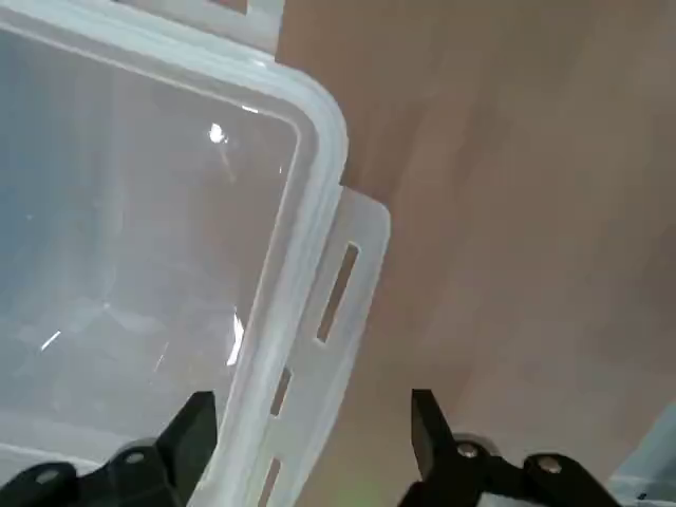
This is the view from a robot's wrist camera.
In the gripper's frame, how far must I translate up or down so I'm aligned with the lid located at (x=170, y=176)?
Up by 9.1 centimetres
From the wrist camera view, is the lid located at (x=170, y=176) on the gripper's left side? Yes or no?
Yes
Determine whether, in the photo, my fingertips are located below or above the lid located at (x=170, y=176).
Below
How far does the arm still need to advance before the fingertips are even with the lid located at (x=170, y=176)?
9.9 centimetres
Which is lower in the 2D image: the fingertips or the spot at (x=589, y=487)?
The spot at (x=589, y=487)
